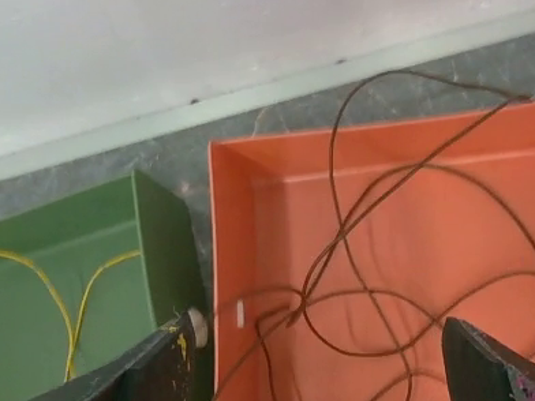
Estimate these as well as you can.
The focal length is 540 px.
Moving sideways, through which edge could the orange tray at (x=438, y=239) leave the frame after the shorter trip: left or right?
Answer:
Right.
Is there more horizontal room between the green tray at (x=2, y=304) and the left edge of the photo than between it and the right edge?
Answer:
No.
